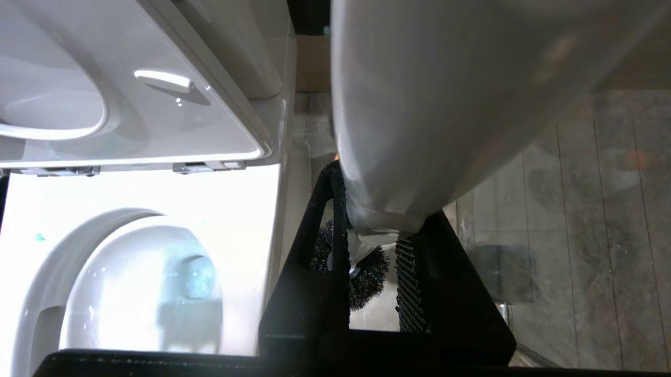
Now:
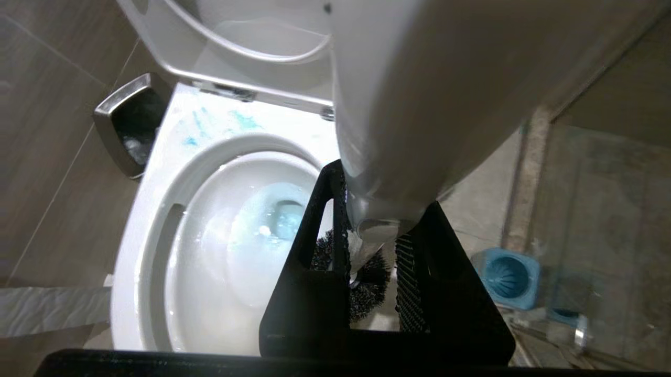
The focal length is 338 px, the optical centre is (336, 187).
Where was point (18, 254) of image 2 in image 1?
out of view
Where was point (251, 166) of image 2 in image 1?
[132, 237]
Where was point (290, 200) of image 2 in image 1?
[195, 255]
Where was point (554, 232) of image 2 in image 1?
[483, 203]
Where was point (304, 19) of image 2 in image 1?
[82, 82]
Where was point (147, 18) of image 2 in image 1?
out of view
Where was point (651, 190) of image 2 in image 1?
[563, 135]
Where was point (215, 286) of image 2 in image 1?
hidden
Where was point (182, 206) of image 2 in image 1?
[60, 307]
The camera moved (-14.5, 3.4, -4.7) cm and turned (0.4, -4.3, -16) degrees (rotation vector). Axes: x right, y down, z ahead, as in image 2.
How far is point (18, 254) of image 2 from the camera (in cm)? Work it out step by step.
Same point in image 1: out of view, so can't triangulate
Estimated depth ≈ 68.4 cm
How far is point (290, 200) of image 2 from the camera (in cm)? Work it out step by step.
Same point in image 1: (195, 255)
Lens distortion: small
With the camera's turn undone = (195, 255) rotated by (-0.4, 4.3, 16) degrees = (210, 218)
Shift in x = 210 - 290 = -80 px
Pixels from centre = 210 - 336 = -126 px
Depth = (focal length * move right - pixels from centre * move ahead) / shift = (338 * (-14.5) - (-126) * (-4.7)) / (-80) = (-4901 - 592.2) / (-80) = -5493.2 / (-80) = 68.7 cm
